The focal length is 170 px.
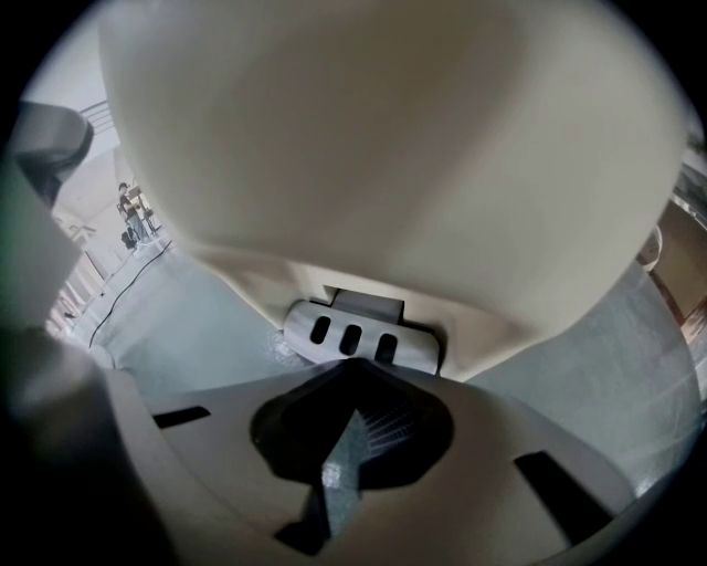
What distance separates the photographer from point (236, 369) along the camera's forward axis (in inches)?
6.88

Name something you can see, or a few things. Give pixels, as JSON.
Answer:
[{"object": "pedal", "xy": [356, 338]}]
